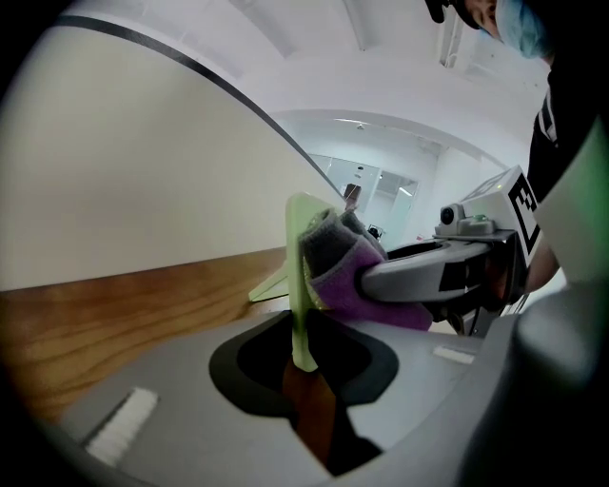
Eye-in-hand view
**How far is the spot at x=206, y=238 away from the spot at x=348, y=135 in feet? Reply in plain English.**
The vector from the spot at x=206, y=238 to the spot at x=348, y=135 has a length of 13 feet.

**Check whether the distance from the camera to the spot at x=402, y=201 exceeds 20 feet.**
No

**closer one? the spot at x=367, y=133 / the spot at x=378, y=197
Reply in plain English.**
Comparing the spot at x=367, y=133 and the spot at x=378, y=197, the smaller distance from the camera belongs to the spot at x=367, y=133.

